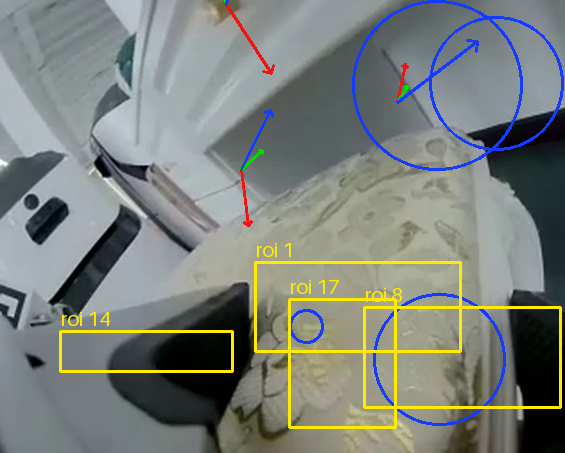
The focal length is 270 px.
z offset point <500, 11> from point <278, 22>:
21 cm.
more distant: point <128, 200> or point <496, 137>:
Point <128, 200>.
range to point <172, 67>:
29 cm.
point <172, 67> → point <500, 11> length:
70 cm.
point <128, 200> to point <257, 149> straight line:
109 cm.
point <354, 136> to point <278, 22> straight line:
52 cm.
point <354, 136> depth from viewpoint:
63 cm.
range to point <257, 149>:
49 cm.
